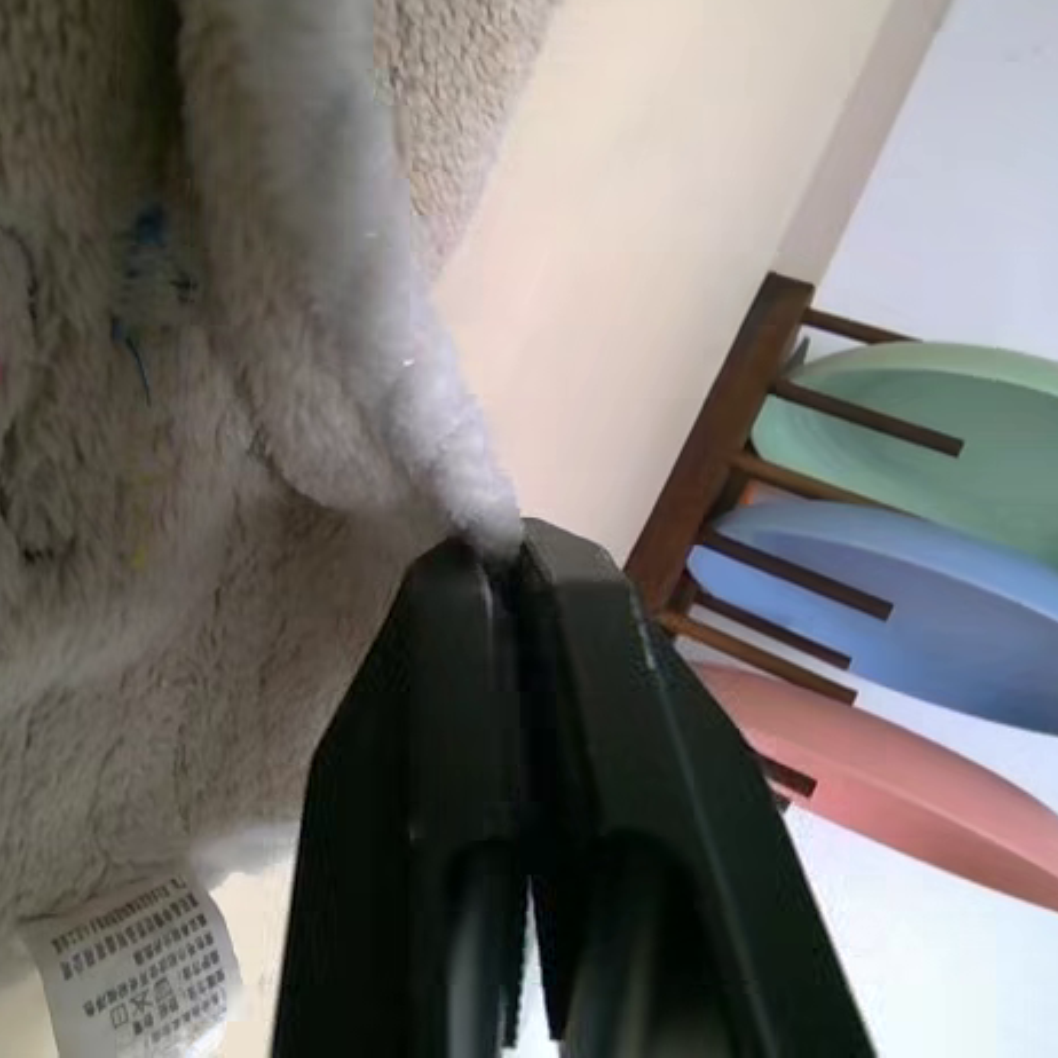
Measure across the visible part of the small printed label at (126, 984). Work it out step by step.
Real size: about 2.1 cm
Edge pixels: (49, 1008), (233, 952)
Size in pixels = sqrt((233 - 49)^2 + (1008 - 952)^2) = 192 px
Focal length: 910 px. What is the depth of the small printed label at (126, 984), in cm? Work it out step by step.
Depth = focal length * real size / size in pixels = 910 * 2.1 / 192 = 10.0 cm
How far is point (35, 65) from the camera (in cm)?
6.0
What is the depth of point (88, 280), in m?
0.067
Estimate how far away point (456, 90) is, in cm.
9.1
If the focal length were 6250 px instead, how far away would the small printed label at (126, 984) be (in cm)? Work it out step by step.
Depth = focal length * real size / size in pixels = 6250 * 2.1 / 192 = 68.4 cm
